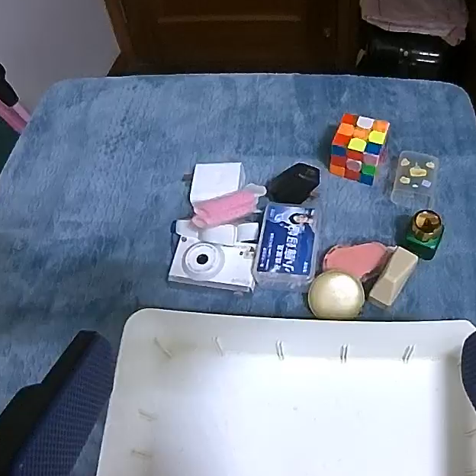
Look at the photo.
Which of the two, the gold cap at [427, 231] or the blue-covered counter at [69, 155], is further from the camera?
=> the blue-covered counter
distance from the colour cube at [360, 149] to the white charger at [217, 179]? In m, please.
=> roughly 0.161m
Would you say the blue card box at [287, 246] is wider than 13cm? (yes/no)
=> no
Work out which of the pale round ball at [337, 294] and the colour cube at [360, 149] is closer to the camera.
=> the pale round ball
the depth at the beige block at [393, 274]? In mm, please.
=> roughly 432mm
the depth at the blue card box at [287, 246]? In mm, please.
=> roughly 465mm
